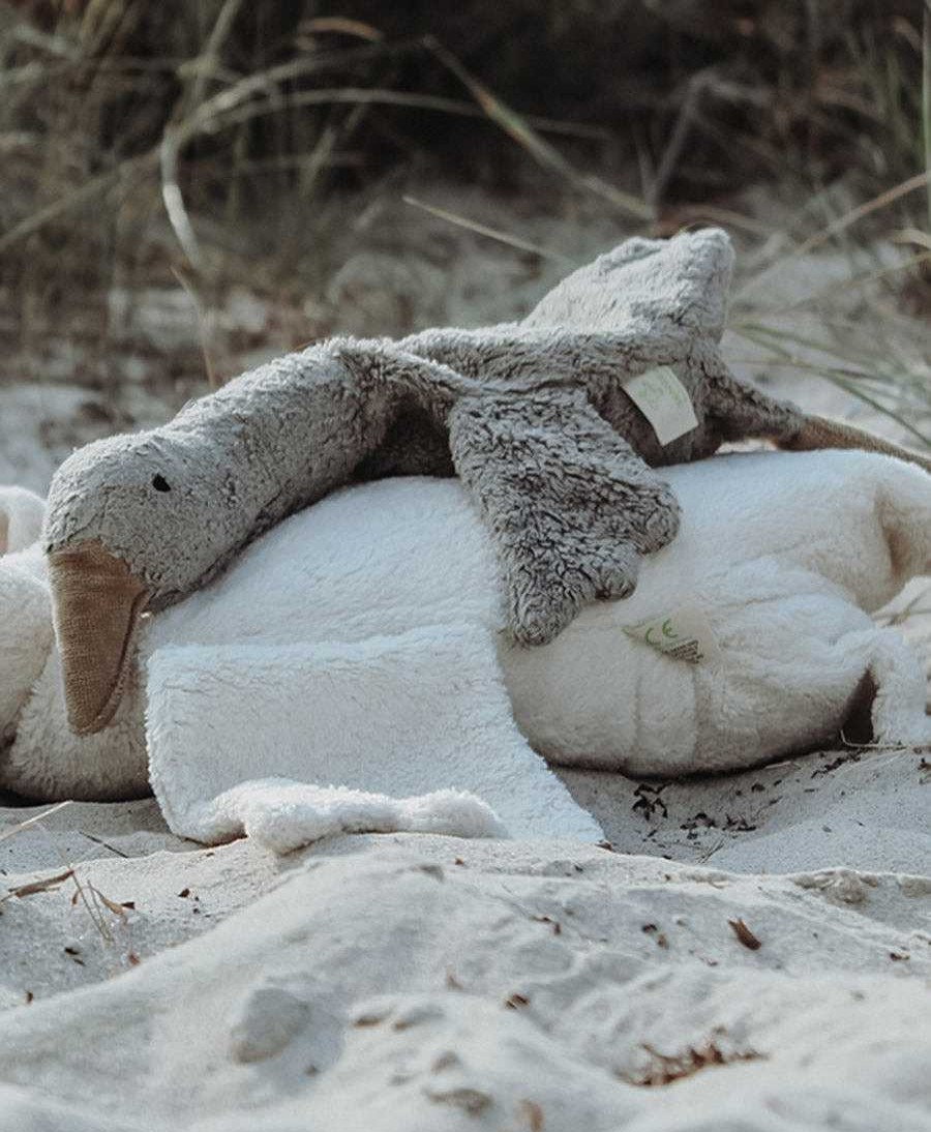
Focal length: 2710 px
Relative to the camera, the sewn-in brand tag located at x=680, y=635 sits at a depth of 1.163 m.
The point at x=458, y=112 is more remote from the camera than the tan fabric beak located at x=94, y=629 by 1.289 m.
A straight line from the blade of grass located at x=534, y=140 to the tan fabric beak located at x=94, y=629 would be 0.770 m long.
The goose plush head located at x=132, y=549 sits 1.105 m from the camera.
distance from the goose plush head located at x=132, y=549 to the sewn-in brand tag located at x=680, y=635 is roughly 0.238 m
